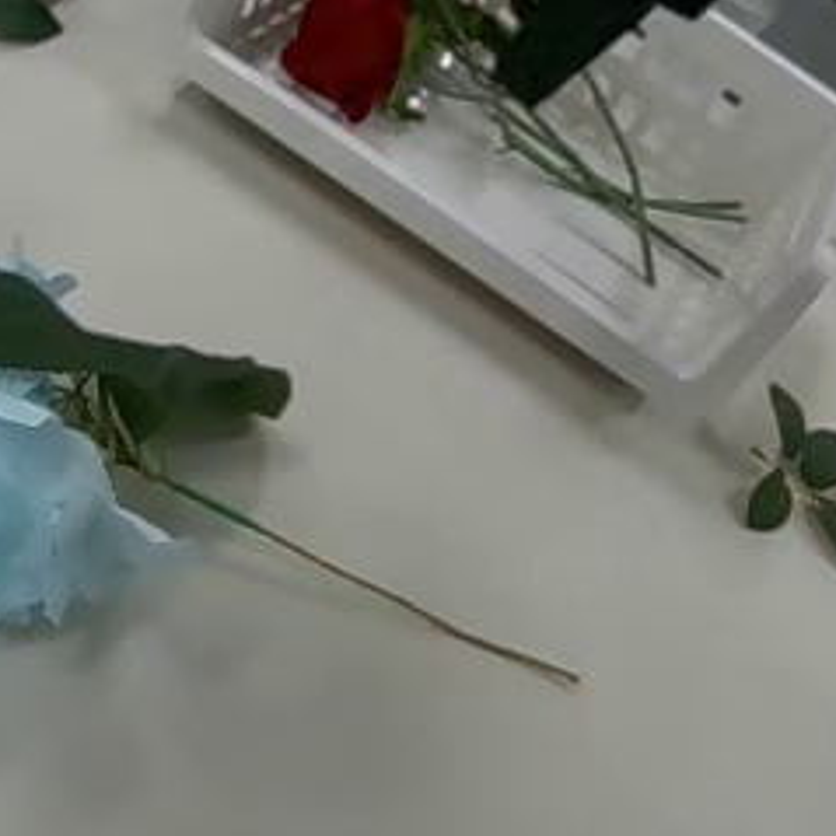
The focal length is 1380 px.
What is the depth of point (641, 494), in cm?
69.1
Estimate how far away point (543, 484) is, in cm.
66.4
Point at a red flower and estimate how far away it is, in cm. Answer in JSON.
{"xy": [344, 40], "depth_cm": 75.4}
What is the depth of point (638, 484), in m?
0.70
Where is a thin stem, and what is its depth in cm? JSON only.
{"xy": [187, 491], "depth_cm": 55.2}
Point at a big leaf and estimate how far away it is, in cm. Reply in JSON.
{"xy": [5, 320], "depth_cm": 46.7}
